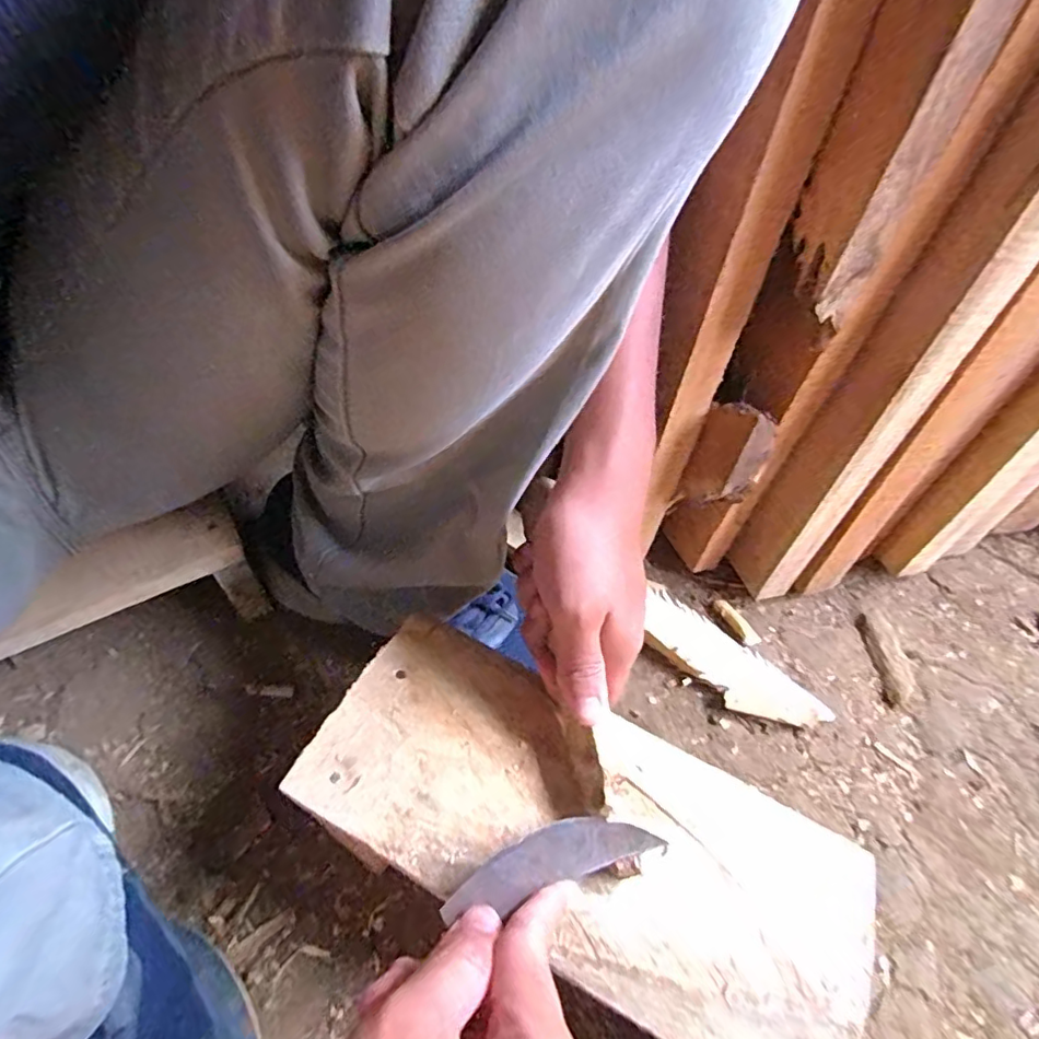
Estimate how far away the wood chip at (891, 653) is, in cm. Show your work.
Edges: (872, 610), (906, 707)
True size ≈ 8.4 cm
Size in the image = √((906 − 872)² + (707 − 610)²) = 103 px
Focal length ≈ 620 px
Distance = focal length × true size ÷ size in the image = 620 × 8.4 ÷ 103 = 50.6 cm
